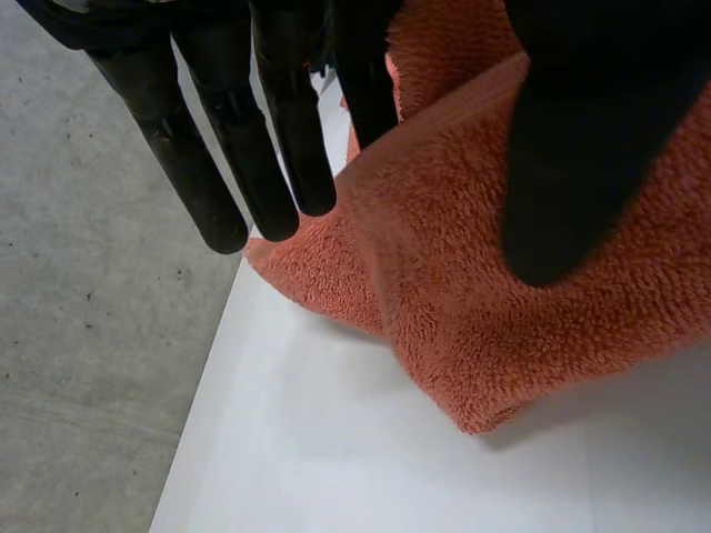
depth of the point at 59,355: 51.4cm
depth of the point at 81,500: 48.0cm
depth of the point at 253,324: 45.7cm
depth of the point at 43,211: 55.8cm
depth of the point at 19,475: 45.9cm
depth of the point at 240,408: 38.1cm
